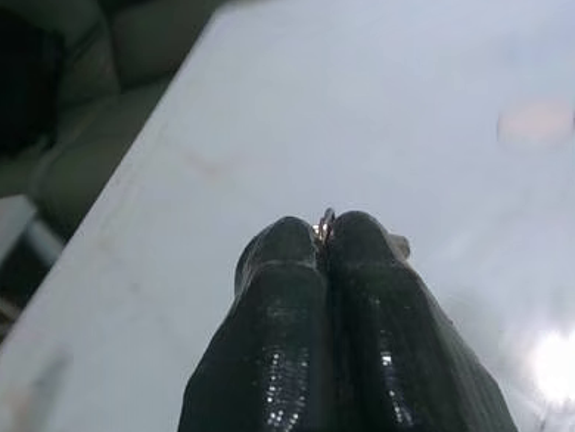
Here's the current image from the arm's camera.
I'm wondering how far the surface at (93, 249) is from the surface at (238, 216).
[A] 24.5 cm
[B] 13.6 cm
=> [B]
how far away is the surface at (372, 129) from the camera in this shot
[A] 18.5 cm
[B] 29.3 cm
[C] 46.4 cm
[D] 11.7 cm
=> [C]
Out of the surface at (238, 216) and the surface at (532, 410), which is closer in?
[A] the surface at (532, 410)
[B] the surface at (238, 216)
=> [A]
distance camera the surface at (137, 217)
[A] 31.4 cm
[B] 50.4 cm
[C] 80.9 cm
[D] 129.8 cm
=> [B]
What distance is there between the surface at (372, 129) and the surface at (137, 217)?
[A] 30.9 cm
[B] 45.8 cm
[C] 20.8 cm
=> [C]
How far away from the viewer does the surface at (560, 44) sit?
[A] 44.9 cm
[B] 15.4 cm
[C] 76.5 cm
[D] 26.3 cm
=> [A]
